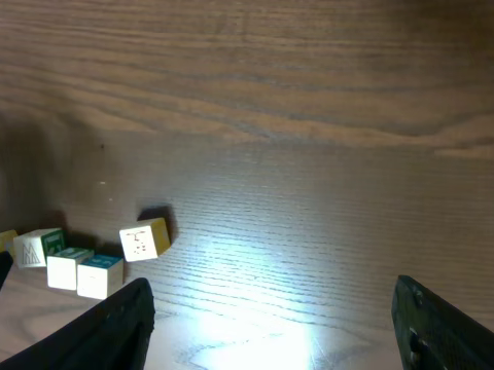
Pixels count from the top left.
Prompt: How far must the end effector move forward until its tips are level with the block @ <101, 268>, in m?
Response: That'd be 0.171 metres.

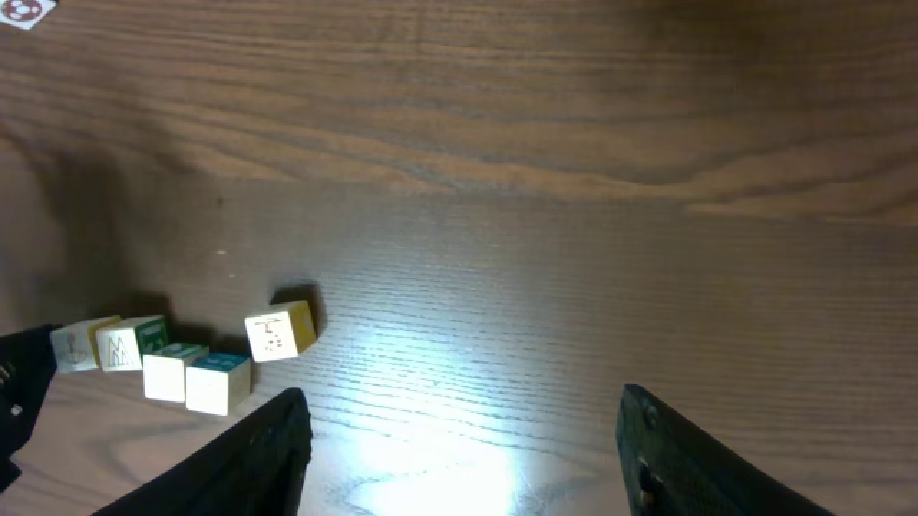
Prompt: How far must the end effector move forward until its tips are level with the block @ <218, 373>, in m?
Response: That'd be 0.170 metres.

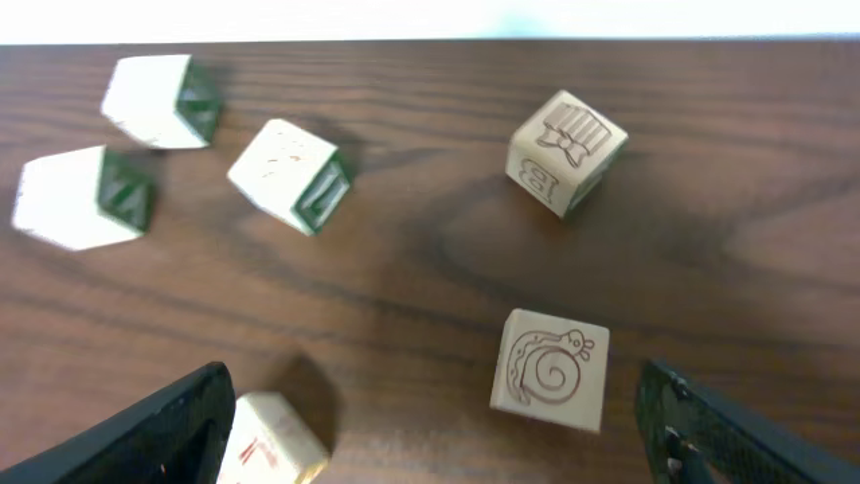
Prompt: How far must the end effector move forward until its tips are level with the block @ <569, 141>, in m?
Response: That'd be 0.090 metres.

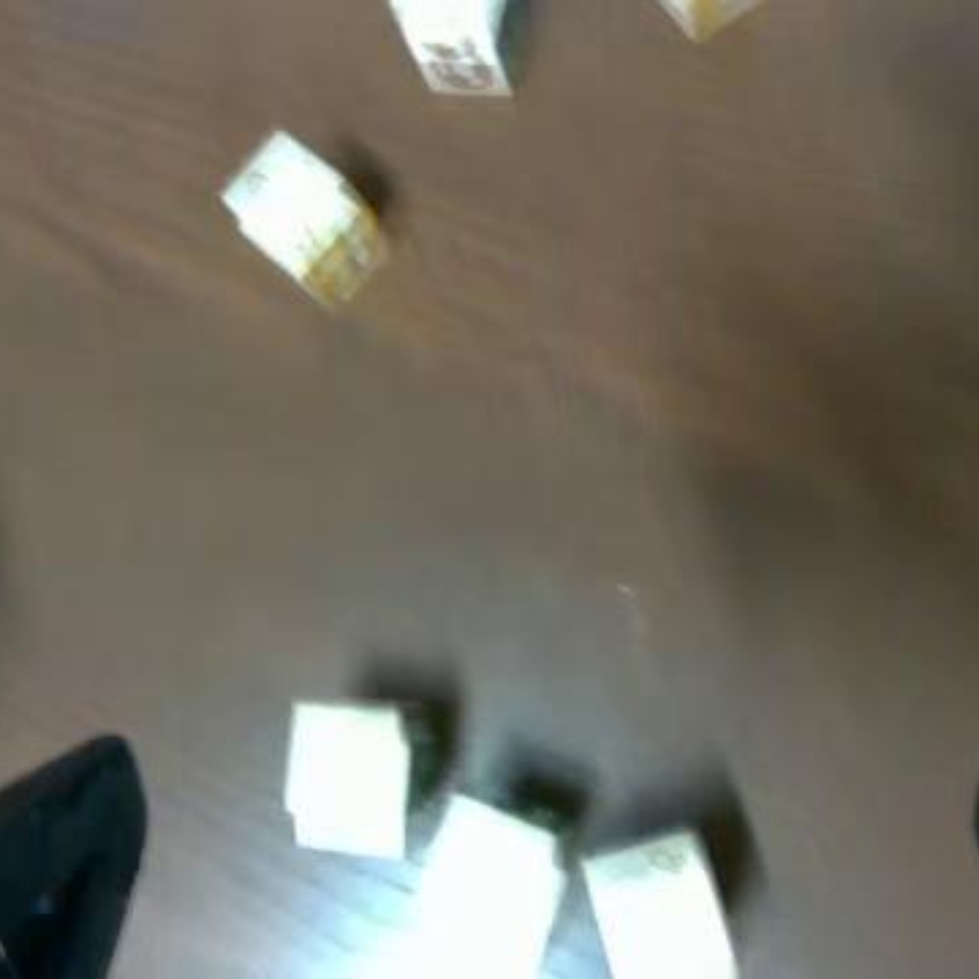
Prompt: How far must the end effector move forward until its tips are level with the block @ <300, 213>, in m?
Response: That'd be 0.208 metres.

